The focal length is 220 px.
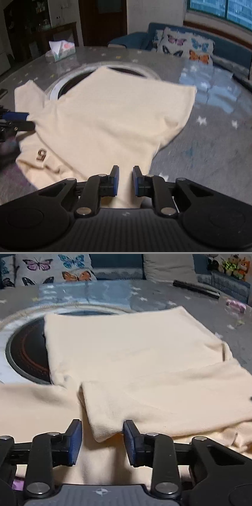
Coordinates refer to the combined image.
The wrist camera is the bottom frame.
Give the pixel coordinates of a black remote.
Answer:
(196, 289)

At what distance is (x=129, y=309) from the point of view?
452 mm

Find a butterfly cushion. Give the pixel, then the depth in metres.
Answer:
(54, 265), 1.377 metres

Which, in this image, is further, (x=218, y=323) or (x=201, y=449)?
(x=218, y=323)

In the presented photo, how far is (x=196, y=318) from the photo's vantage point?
0.467 m

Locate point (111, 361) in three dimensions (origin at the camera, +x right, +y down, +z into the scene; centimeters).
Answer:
(-1.9, -2.4, 28.7)

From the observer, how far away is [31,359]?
280 mm

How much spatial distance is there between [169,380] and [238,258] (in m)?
2.479

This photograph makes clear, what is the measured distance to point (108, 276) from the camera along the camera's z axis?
6.127ft

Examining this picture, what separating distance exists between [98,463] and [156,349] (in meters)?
0.209

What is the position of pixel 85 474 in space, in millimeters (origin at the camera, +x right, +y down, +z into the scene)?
(-29, 72, 154)

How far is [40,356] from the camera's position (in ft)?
0.951

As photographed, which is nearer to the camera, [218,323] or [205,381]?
[205,381]

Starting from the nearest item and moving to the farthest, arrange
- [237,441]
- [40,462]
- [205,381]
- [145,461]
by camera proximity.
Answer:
1. [40,462]
2. [145,461]
3. [237,441]
4. [205,381]

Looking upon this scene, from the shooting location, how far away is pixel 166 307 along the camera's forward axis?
497 mm

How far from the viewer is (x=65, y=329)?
338 millimetres

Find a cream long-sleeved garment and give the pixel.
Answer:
(131, 353)

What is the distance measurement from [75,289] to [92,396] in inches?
16.67

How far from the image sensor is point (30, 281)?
1.288 meters

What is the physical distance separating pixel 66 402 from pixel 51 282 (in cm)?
140.7
